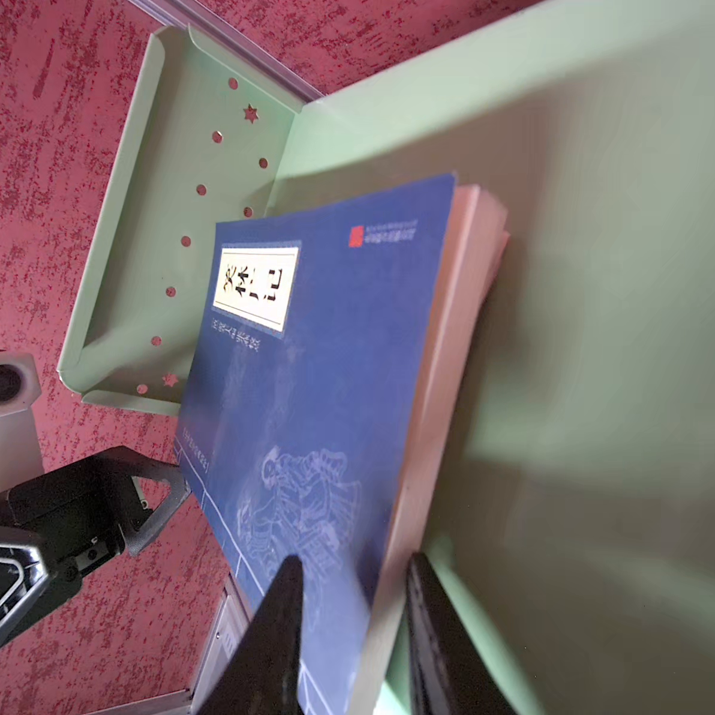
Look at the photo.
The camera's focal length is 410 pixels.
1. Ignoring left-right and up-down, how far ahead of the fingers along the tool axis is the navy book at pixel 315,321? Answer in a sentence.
For the fingertips to be even with the navy book at pixel 315,321, the arm must advance 59 millimeters.
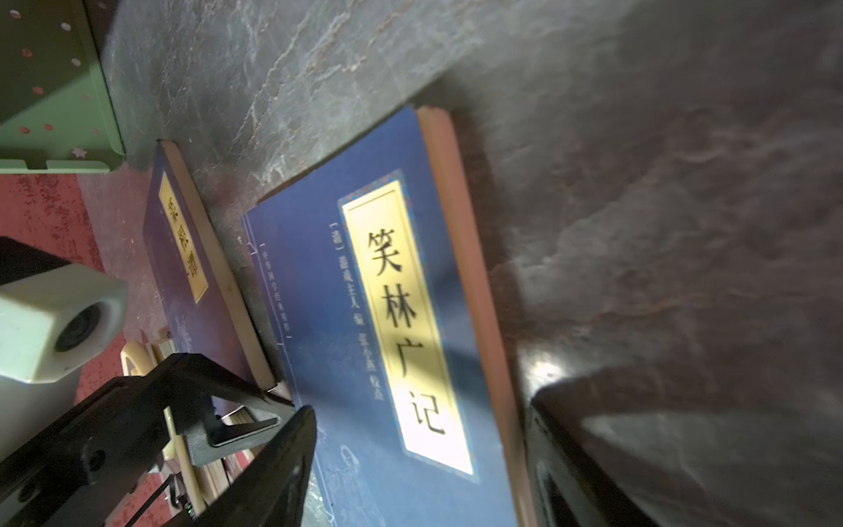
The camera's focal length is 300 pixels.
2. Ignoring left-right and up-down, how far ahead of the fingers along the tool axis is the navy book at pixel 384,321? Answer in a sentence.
For the fingertips to be even with the navy book at pixel 384,321, the arm must advance 23 millimeters.
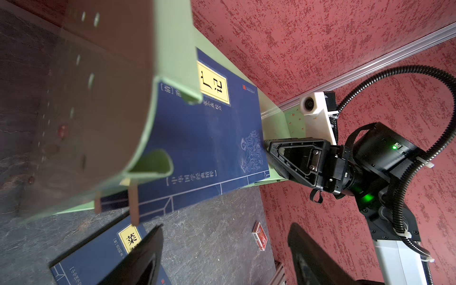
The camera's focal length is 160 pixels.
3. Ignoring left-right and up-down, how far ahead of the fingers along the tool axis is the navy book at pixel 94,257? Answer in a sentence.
For the fingertips to be even with the navy book at pixel 94,257, the arm must advance 99 millimeters.
